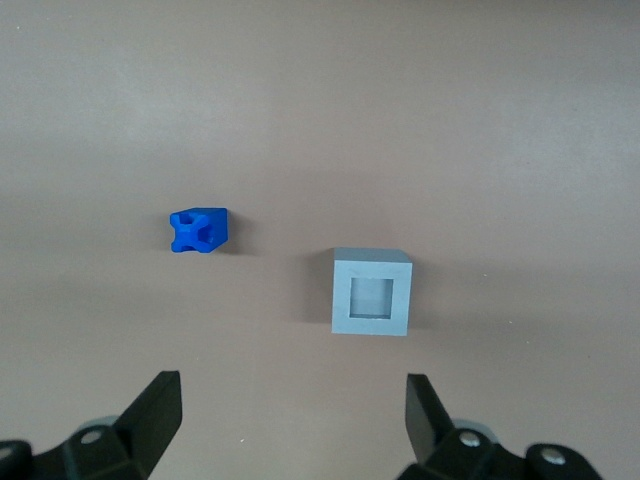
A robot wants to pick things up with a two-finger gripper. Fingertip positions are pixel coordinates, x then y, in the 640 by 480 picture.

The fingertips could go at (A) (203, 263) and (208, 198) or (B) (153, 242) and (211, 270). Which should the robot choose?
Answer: A

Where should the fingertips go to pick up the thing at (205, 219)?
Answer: [[187, 204], [200, 257]]

